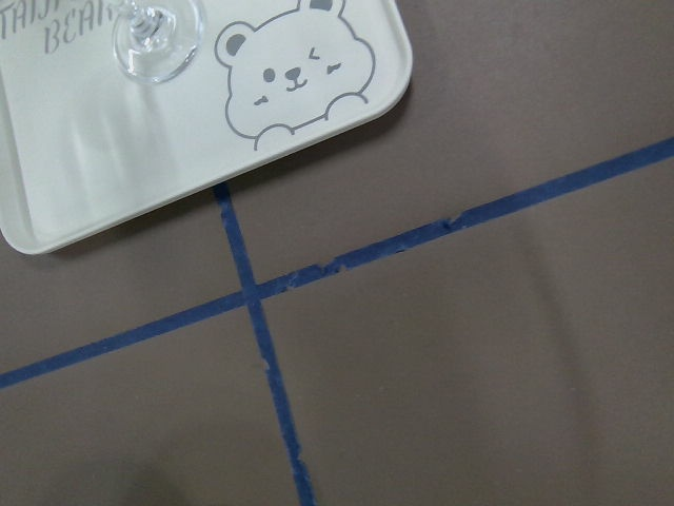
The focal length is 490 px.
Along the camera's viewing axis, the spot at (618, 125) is 26.6 cm out.
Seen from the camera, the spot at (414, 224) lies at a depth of 29.0 cm.
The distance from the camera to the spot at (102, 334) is 33.8 cm.
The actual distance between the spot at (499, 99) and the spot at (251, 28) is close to 16.9 cm.
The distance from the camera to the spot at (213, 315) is 31.8 cm.
